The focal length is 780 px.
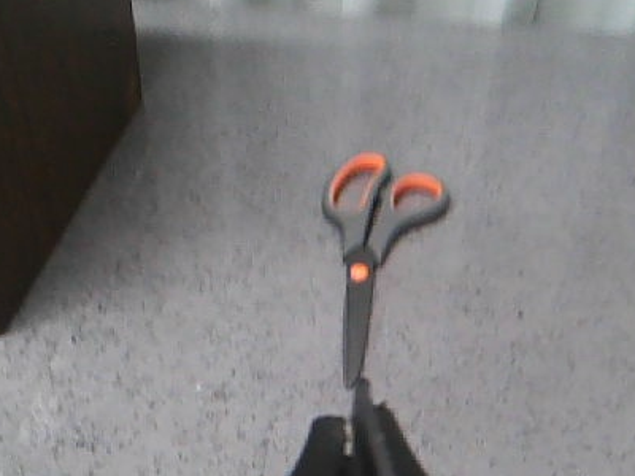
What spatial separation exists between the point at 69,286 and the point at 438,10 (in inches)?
18.57

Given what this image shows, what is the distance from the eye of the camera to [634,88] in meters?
0.647

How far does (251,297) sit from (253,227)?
6.3cm

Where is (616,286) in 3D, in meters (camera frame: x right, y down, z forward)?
(0.172, 0.028, 0.446)

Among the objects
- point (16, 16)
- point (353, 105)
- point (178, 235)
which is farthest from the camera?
point (353, 105)

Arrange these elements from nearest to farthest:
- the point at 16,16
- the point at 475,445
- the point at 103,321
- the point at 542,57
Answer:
the point at 475,445 < the point at 16,16 < the point at 103,321 < the point at 542,57

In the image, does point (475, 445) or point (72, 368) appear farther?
point (72, 368)

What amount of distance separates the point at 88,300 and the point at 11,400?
0.232ft

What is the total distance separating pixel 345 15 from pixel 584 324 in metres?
0.431

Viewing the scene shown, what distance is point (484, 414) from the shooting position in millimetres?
368

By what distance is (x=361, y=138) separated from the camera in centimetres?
56.3

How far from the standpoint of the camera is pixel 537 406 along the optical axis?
0.372m

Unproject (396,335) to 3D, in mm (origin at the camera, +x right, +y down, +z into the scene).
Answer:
(41, 51, 406)

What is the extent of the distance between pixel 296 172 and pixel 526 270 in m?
0.166

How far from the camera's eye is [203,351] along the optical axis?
0.392 m

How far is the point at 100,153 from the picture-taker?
0.505 m

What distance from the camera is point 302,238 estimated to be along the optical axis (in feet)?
1.535

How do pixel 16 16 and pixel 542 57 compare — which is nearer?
pixel 16 16

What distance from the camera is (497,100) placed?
2.035 ft

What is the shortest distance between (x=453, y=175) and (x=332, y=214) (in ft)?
0.340

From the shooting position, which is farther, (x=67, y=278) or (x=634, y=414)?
(x=67, y=278)

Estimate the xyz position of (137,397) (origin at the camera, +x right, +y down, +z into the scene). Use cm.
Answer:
(-8.4, 7.5, 36.7)

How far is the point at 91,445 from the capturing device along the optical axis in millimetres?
345
